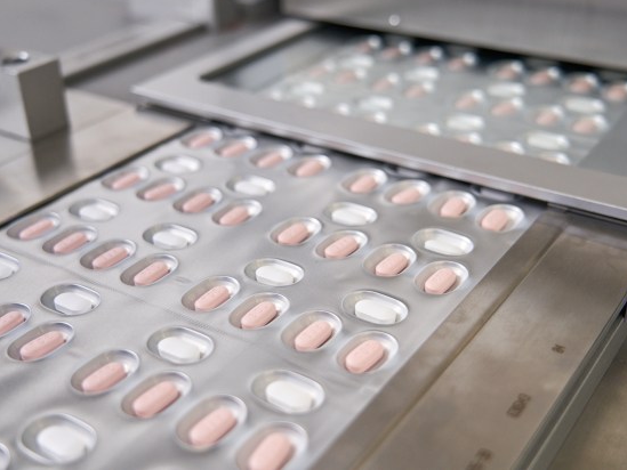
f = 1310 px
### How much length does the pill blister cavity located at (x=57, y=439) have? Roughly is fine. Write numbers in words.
Two centimetres

